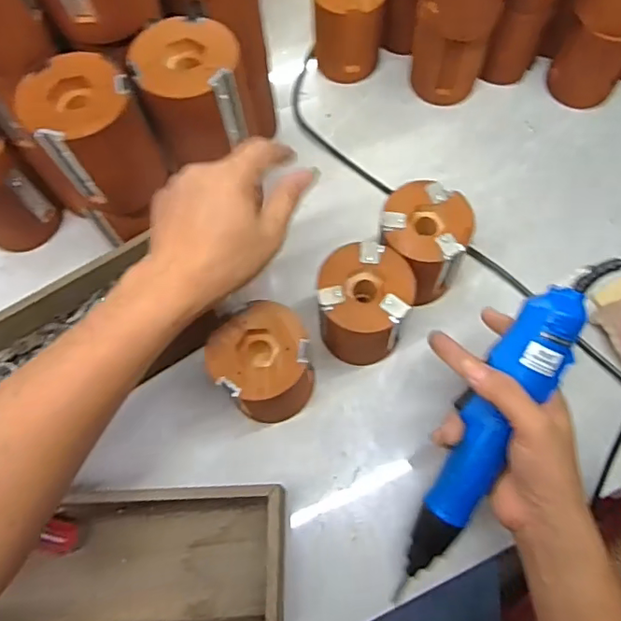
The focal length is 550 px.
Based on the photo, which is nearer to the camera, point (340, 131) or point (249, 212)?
point (249, 212)

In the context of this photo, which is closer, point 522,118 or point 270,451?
point 270,451

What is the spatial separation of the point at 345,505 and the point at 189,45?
38.8 cm

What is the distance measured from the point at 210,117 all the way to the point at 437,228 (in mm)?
209

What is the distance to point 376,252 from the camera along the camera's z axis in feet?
1.472

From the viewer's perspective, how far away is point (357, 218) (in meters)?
0.589

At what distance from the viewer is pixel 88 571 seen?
46.6 cm

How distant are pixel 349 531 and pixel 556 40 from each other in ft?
1.881

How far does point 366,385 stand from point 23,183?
14.76 inches

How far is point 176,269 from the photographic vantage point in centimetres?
34.2

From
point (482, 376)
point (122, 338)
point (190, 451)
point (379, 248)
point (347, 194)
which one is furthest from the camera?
point (347, 194)

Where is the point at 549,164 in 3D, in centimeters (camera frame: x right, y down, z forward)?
(27.0, -16.4, 59.8)

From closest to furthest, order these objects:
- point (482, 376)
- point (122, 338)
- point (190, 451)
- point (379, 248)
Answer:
point (122, 338)
point (482, 376)
point (379, 248)
point (190, 451)

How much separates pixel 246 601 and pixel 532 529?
0.230 metres

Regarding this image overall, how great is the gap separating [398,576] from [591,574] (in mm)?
154

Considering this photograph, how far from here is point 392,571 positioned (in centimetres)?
45.1

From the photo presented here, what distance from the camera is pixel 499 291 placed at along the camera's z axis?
0.531 m

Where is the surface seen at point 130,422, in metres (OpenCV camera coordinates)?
(-0.160, 0.100, 0.511)

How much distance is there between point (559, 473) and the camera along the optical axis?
349 mm

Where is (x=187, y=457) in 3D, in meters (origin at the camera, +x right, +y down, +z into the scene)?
(-0.107, 0.128, 0.499)

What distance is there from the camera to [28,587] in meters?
0.452

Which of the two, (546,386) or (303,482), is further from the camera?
(303,482)

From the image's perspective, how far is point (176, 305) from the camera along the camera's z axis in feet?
1.113
